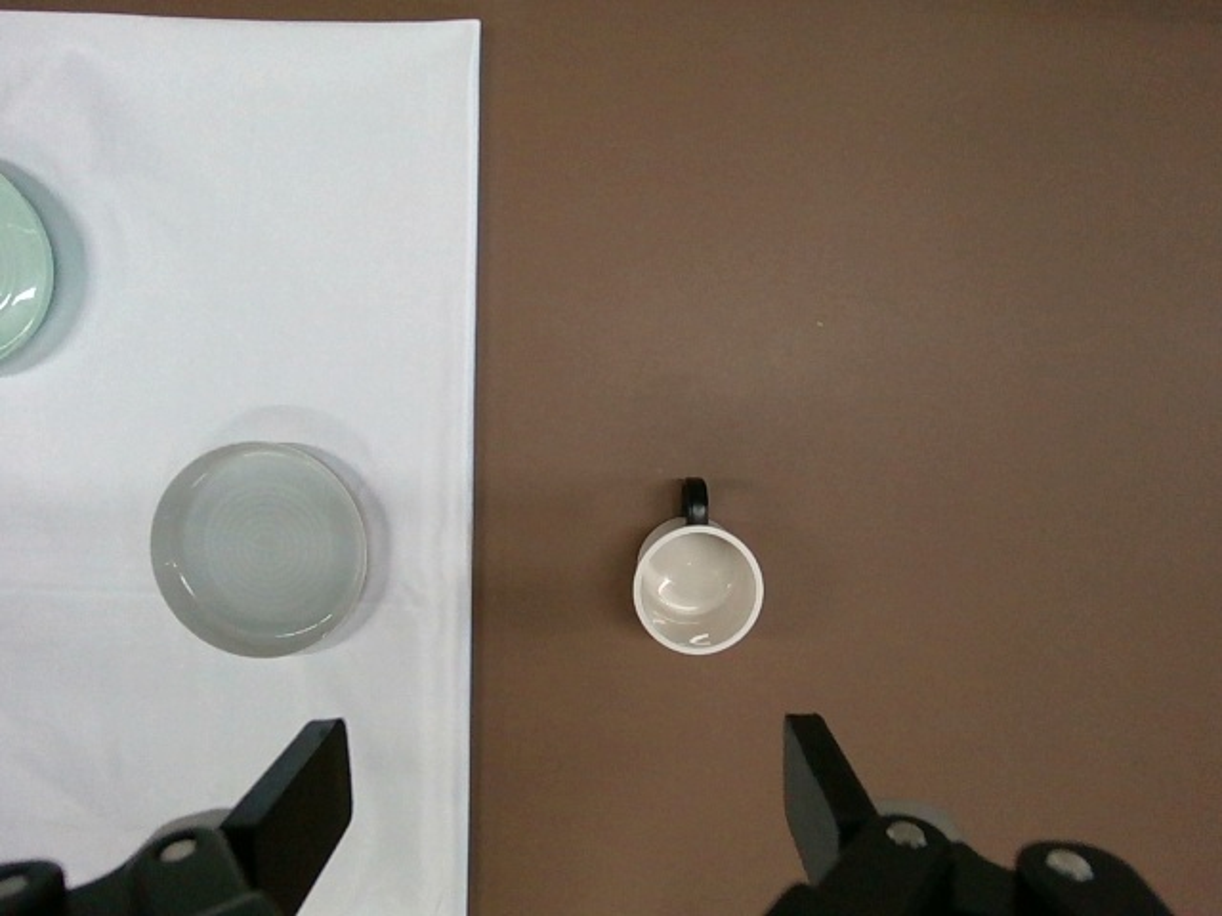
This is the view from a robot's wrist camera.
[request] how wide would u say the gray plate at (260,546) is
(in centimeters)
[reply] about 18.8 centimeters
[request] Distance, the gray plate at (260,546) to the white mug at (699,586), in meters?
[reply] about 0.374 meters
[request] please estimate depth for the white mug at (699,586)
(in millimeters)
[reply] about 620 millimeters
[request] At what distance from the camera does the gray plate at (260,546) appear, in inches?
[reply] about 24.6 inches
